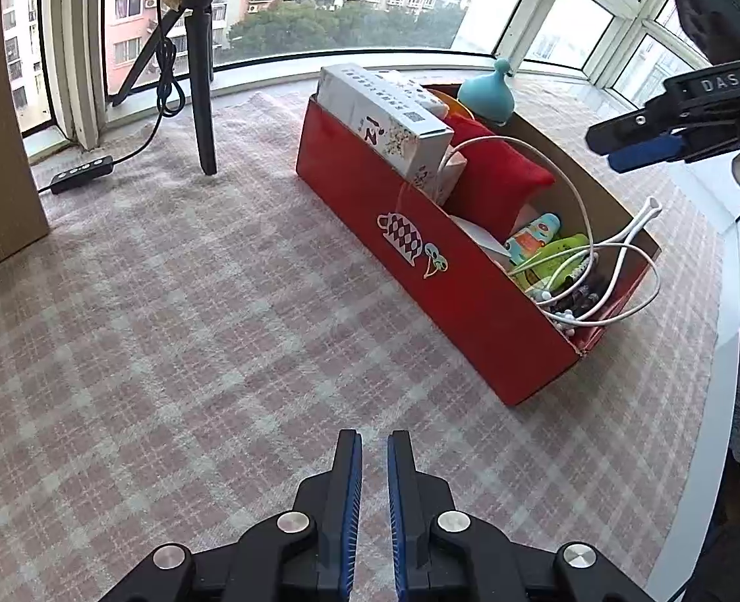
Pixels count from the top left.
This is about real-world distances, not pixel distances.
point (x=339, y=371) → point (x=353, y=424) length - 3.9 centimetres
red cardboard box position in the image - (x=450, y=278)
point (x=308, y=443) z-depth - 24.0 centimetres
